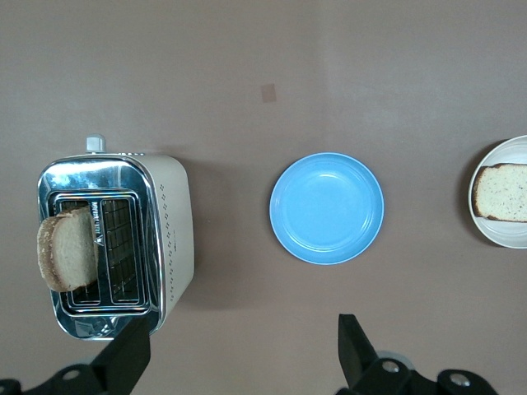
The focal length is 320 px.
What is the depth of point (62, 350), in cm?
62.8
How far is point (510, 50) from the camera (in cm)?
53.9
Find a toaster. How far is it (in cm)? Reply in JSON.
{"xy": [136, 195], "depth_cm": 39.7}
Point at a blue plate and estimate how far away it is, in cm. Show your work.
Pixel: (326, 209)
Edges: (270, 208), (383, 208)
Size in pixels = 383 - 270 = 113 px
True size ~ 19.8 cm
Depth = focal length * true size / size in pixels = 320 * 19.8 / 113 = 56.1 cm
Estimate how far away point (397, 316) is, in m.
0.61
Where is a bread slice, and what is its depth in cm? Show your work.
Pixel: (67, 234)
Edges: (63, 210), (71, 290)
Size in pixels = sqrt((71 - 63)**2 + (290 - 210)**2) = 80 px
True size ~ 9.9 cm
Depth = focal length * true size / size in pixels = 320 * 9.9 / 80 = 39.6 cm
